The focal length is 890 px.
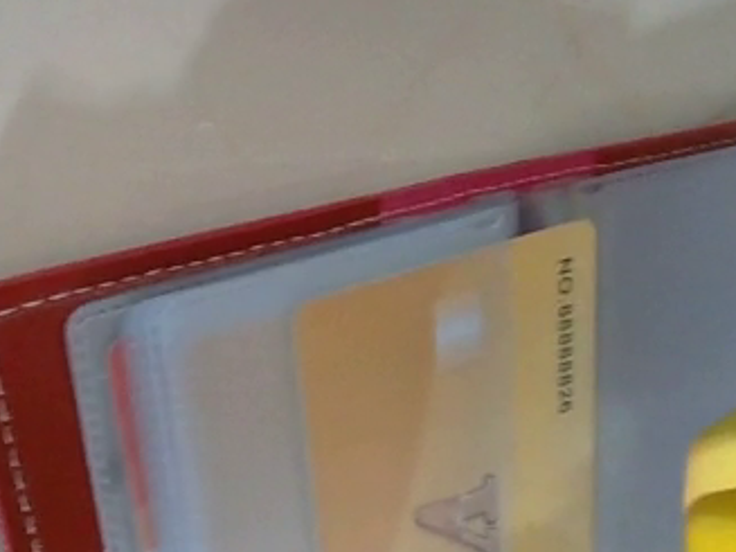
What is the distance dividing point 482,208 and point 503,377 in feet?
0.082

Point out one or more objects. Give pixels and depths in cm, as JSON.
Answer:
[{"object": "orange-yellow credit card", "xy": [449, 467], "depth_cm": 13.0}]

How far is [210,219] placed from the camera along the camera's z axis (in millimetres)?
112

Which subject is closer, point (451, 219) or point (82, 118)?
point (82, 118)

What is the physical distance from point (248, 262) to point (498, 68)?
2.01 inches

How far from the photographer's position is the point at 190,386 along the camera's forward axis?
10.3 centimetres

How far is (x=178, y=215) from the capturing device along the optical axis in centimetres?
10.9

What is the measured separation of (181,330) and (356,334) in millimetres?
25

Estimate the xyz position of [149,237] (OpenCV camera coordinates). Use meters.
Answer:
(-0.027, -0.005, 0.107)

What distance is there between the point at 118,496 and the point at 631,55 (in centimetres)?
10.7

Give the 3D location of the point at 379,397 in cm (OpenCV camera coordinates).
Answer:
(0.1, 1.6, 11.9)

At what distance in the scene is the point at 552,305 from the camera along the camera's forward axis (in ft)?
0.448

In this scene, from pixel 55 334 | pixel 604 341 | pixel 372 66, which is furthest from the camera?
pixel 604 341

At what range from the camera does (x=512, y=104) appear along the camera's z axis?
13.9 centimetres

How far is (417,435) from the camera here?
125 mm

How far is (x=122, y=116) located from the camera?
10.3 centimetres

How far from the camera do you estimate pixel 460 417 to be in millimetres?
129

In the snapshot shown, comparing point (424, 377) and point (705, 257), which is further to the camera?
point (705, 257)
